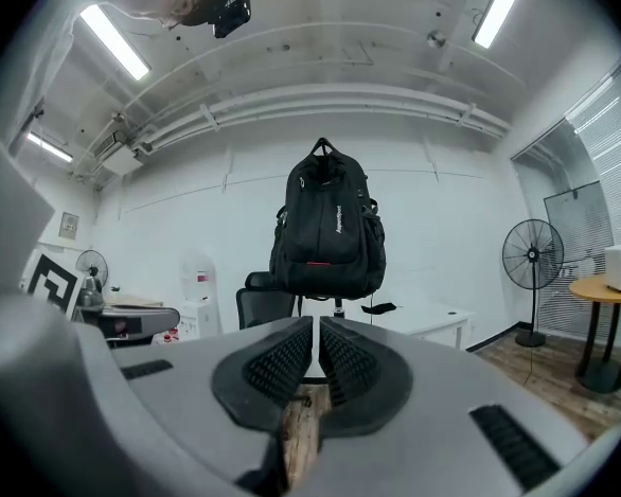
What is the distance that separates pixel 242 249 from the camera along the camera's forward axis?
1.52 m

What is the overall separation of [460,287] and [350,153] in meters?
1.88

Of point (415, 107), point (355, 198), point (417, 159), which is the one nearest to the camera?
point (355, 198)

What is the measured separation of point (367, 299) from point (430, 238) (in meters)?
0.89

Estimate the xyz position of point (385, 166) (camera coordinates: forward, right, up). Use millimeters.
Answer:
(1513, 810, 887)

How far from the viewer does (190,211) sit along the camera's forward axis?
5.472 feet

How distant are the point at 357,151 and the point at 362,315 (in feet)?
5.58

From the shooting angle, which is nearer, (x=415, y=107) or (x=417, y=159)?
(x=415, y=107)

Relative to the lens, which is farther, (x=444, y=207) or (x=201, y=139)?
(x=201, y=139)

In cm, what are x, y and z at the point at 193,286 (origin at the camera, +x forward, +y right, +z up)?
(131.6, -110.2, -36.7)

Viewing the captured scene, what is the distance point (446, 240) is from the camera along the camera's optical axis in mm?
1339

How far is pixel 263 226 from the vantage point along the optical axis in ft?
5.04

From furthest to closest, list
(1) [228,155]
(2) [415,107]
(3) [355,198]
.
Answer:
(1) [228,155]
(2) [415,107]
(3) [355,198]

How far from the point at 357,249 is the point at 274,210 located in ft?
4.28

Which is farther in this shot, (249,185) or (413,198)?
(249,185)

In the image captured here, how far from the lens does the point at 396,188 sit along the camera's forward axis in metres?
1.47

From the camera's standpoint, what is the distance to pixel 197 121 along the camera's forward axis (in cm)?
131.2

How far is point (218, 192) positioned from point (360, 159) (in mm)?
1647

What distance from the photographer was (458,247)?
131.2cm

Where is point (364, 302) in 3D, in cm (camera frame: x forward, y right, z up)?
(133.9, 47.0, -48.3)

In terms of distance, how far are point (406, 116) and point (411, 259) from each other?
199.1 cm

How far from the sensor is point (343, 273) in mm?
395

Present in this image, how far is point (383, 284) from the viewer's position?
1.36m
